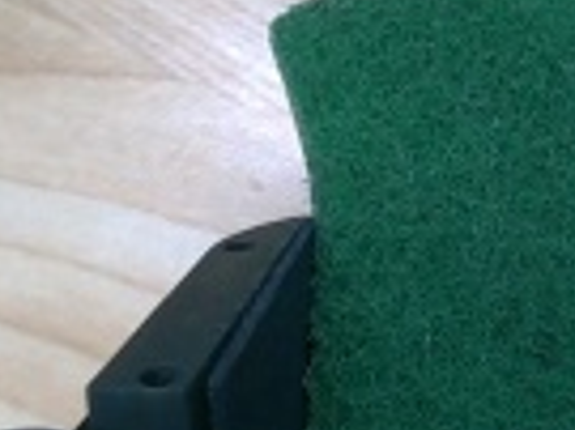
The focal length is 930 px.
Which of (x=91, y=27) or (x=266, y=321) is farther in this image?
(x=91, y=27)

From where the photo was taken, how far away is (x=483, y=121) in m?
0.088

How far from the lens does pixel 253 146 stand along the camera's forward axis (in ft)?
0.484

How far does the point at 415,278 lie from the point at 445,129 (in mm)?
15

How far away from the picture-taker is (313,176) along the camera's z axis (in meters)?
0.095

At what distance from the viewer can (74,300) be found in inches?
5.61

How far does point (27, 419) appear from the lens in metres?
0.136

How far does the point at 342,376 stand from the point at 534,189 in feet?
0.081

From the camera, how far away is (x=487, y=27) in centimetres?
9.2

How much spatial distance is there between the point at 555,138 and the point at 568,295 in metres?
0.016

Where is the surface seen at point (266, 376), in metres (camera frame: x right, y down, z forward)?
(-0.001, 0.013, 0.079)

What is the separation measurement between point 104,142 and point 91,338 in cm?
3.2

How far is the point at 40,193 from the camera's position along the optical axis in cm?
15.2

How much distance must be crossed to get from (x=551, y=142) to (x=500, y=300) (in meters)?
0.016

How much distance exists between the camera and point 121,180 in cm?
15.0

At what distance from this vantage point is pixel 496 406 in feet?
0.255

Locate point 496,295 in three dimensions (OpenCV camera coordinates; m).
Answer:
(0.019, 0.007, 0.081)

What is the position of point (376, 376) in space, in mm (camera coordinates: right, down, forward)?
(8, 15, 84)

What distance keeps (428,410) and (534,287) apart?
0.047ft

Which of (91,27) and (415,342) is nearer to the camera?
(415,342)
